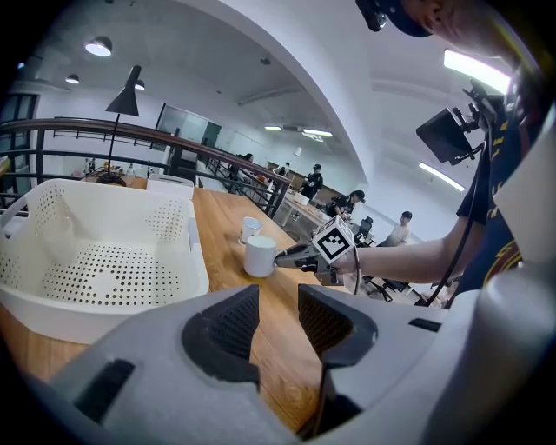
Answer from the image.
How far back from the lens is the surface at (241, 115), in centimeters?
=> about 467.8 centimeters
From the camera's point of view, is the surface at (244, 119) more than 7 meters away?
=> no
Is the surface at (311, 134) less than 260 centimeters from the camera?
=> no
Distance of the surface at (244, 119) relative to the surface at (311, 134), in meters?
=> about 3.102 meters
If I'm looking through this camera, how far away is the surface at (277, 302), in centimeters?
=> about 30.6 centimeters
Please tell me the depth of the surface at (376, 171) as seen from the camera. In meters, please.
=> about 3.580 meters
